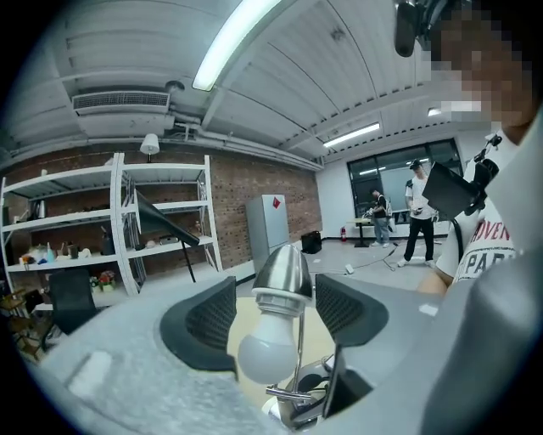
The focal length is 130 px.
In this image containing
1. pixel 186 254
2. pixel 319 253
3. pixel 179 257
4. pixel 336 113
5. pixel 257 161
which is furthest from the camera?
pixel 319 253

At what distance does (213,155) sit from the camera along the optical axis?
198.6cm

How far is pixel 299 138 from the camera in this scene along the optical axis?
2489 millimetres

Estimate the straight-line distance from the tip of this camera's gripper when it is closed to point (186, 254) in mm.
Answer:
484

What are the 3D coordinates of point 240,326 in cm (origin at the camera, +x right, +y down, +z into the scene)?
(-13.7, 48.1, 44.6)

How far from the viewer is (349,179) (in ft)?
11.729

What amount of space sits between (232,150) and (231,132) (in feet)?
1.687

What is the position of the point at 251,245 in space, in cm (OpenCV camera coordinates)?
(-37.0, 52.6, 227.4)

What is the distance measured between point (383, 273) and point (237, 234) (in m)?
2.561

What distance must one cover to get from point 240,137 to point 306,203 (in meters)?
2.521

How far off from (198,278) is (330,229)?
4.113 metres

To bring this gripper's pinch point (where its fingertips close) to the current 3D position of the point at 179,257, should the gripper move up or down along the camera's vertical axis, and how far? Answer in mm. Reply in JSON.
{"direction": "down", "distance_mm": 512}

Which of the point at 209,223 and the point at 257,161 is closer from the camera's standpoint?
the point at 209,223

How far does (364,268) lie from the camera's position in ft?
6.304

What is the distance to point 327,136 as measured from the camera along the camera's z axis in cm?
257.3

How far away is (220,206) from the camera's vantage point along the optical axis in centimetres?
203.8

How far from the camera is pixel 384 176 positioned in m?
2.961

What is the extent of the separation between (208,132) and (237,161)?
0.841 metres

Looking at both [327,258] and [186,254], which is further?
[327,258]

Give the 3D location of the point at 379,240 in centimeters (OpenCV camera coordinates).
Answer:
(278.6, 64.0, 270.8)

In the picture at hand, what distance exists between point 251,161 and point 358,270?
2937mm

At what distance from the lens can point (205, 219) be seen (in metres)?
1.818

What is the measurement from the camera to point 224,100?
134.1 centimetres

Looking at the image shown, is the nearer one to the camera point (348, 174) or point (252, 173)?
point (252, 173)

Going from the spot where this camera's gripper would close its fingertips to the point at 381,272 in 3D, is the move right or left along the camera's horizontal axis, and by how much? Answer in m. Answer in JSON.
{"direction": "right", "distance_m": 1.801}

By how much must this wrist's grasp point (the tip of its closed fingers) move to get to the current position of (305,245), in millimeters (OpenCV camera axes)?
(880, 748, 3219)

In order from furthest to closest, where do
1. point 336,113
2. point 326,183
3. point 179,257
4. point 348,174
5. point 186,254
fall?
point 326,183 > point 348,174 > point 336,113 > point 179,257 > point 186,254
